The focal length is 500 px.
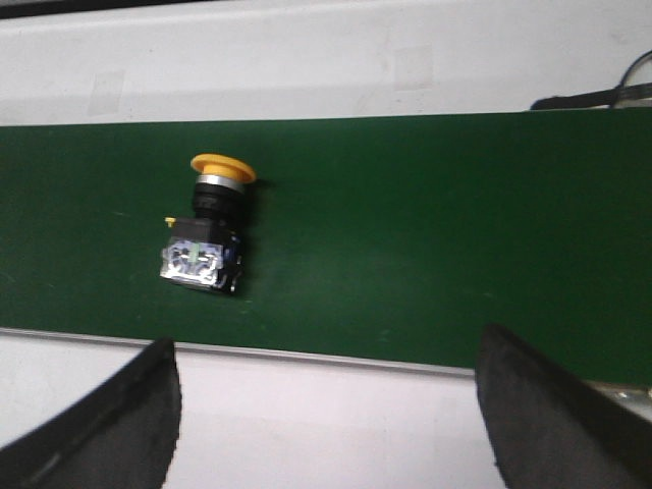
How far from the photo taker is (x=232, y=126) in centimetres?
34.0

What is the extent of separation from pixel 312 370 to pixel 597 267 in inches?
7.40

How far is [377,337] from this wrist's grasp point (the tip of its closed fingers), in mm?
162

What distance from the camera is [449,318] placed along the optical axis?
27.0 cm

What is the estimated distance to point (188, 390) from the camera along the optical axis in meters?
0.360

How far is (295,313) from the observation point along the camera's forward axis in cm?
28.9

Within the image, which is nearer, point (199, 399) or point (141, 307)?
point (141, 307)

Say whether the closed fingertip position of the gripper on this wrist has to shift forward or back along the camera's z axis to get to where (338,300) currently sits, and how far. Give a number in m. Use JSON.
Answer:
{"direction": "forward", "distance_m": 0.170}

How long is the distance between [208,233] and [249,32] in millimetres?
256

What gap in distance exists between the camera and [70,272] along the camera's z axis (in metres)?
0.329

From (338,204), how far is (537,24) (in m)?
0.239

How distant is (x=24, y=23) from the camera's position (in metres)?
0.528

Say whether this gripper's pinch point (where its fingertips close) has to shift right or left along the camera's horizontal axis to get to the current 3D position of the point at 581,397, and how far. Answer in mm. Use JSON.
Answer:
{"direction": "right", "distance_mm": 39}

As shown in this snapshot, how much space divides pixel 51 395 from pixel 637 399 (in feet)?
1.268

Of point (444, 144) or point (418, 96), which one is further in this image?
point (418, 96)

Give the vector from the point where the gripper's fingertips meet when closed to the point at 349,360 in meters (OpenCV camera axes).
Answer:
(0.012, 0.039, 0.162)

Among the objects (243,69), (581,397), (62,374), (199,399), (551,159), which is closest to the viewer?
(581,397)

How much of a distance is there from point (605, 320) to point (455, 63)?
23.8cm

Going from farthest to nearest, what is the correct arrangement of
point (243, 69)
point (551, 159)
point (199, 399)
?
1. point (243, 69)
2. point (199, 399)
3. point (551, 159)

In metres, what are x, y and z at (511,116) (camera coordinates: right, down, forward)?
(0.113, -0.069, 0.301)

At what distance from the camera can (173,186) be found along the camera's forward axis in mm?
334

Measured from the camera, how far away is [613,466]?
64 millimetres

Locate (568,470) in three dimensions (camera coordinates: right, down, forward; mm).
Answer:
(37, 36, 77)

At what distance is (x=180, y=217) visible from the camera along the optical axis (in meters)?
0.301

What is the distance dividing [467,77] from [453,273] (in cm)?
19.4

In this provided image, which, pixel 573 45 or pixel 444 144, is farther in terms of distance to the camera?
pixel 573 45

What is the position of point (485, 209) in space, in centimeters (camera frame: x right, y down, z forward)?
(9.2, -1.3, 28.5)
